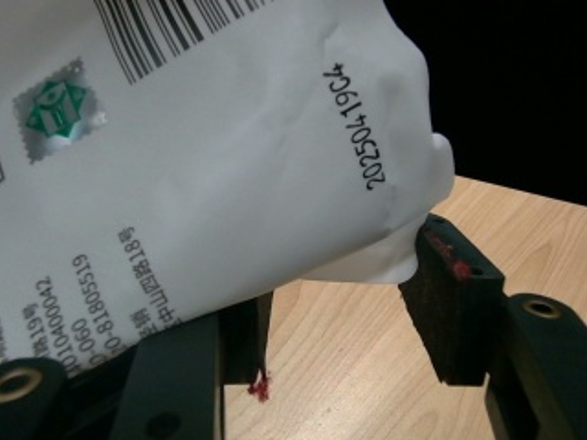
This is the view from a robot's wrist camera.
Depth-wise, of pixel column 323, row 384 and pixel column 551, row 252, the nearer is pixel column 323, row 384.
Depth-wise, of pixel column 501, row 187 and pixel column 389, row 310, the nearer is pixel column 389, row 310.
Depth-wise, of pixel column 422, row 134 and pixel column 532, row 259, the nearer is pixel column 422, row 134.
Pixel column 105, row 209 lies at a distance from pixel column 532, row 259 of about 32.2 centimeters.
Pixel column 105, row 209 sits 6.0 centimeters from the camera.
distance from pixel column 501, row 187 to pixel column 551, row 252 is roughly 11.3 centimeters
